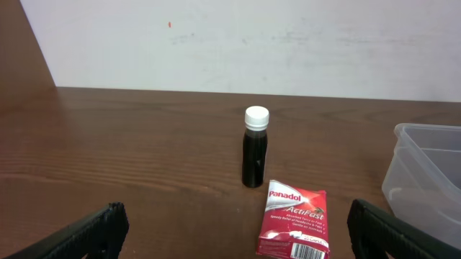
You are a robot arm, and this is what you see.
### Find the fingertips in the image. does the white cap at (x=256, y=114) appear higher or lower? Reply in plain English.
The white cap at (x=256, y=114) is higher in the image.

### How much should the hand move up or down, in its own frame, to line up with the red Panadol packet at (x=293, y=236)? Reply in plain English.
A correction of 12.5 cm down.

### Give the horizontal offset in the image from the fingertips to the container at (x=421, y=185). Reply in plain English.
Looks like 20.7 cm right.

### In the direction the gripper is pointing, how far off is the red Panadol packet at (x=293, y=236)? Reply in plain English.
9.1 cm along the approach axis.

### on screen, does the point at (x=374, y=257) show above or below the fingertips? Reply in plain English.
The point at (x=374, y=257) appears below the fingertips in the picture.

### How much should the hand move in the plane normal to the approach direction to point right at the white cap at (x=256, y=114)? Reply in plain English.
Move the gripper 3.0 cm right and 3.6 cm down.

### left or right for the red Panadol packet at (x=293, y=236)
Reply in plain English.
Looks like right.

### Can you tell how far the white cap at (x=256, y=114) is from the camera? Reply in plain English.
About 28.7 cm.

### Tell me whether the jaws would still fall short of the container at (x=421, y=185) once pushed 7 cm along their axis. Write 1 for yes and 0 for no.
1

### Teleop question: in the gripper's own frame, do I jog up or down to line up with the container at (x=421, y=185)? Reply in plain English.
In the gripper frame, the vertical direction toward the container at (x=421, y=185) is down.

